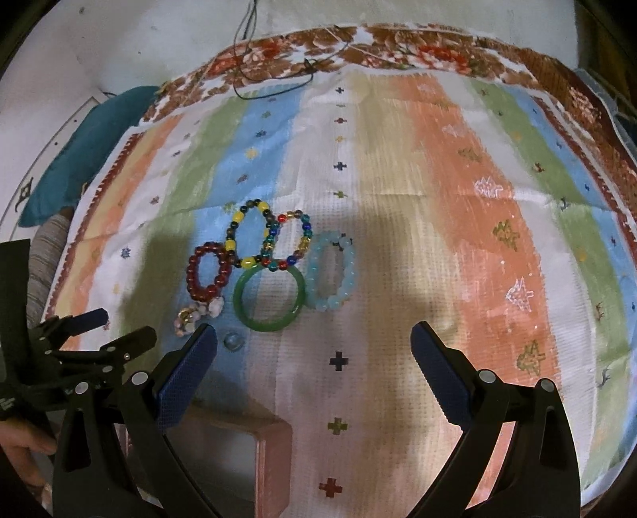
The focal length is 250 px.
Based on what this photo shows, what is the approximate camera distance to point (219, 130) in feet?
1.345

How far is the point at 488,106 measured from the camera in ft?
1.078

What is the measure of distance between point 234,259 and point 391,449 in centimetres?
24.1

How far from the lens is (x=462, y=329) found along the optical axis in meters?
0.182

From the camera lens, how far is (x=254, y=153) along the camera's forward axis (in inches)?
13.63

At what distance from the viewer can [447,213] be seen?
23.4cm

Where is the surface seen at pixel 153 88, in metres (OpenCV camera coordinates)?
(-0.639, -0.671, 0.612)

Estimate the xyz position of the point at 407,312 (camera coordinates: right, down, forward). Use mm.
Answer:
(77, 45, 197)

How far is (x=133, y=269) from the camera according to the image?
286 millimetres

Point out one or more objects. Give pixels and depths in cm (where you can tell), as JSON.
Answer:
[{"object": "black cable", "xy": [271, 96]}, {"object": "tin", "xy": [238, 462], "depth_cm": 10.8}, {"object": "green bangle", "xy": [270, 299]}, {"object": "striped bolster", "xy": [43, 259]}, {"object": "teal pillow", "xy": [92, 147]}, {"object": "striped cloth", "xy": [457, 199], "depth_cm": 24.0}]

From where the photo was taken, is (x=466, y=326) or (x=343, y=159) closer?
(x=466, y=326)

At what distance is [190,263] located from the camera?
0.893 ft

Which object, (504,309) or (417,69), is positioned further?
(417,69)

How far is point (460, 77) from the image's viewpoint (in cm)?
38.5

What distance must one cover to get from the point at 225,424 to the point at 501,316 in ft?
0.801

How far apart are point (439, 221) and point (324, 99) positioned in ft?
1.076

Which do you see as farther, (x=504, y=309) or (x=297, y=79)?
(x=297, y=79)

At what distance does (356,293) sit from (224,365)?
14.3cm
